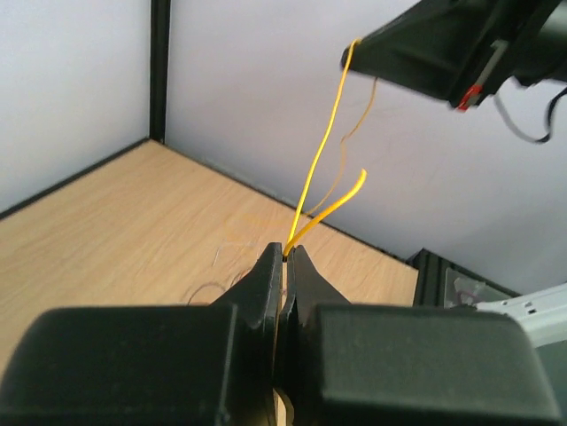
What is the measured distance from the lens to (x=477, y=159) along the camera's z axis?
64.8 cm

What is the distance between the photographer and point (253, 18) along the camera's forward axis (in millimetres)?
675

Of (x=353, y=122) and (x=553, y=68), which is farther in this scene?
(x=353, y=122)

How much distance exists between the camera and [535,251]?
2.284ft

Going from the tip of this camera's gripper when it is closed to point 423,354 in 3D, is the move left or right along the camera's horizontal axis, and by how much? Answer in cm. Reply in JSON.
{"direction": "right", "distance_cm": 1.9}

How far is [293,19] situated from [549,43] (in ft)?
1.719

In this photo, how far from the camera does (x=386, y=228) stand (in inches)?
31.84

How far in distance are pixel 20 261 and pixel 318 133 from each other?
23.14 inches

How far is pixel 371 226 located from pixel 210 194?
1.252ft

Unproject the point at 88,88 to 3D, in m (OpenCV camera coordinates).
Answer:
(-0.382, -0.244, 0.670)

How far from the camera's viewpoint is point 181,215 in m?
0.700

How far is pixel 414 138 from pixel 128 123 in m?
0.644

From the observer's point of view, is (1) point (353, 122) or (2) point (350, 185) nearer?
(1) point (353, 122)

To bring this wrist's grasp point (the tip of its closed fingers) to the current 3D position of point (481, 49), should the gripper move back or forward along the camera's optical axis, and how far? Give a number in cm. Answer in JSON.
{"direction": "forward", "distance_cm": 7.2}

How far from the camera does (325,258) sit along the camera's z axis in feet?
2.322

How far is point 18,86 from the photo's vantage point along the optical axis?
21.65 inches

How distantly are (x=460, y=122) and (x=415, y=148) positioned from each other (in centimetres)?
9.2

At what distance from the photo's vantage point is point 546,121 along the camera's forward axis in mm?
570

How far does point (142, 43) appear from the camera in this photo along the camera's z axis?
2.431 ft

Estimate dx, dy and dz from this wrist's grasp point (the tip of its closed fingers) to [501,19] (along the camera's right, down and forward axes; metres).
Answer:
(0.140, -0.138, 0.061)

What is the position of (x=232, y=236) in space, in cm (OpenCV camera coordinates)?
(-10.2, 4.5, 69.1)

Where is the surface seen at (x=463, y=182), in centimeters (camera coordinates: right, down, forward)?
(35.6, -6.2, 68.2)

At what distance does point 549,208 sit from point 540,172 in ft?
0.255

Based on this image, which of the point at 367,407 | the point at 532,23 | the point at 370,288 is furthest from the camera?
the point at 370,288

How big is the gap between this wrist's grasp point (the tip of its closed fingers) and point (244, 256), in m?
0.519

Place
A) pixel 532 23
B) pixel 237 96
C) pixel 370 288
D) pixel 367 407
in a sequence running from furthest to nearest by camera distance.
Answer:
pixel 237 96 → pixel 370 288 → pixel 532 23 → pixel 367 407
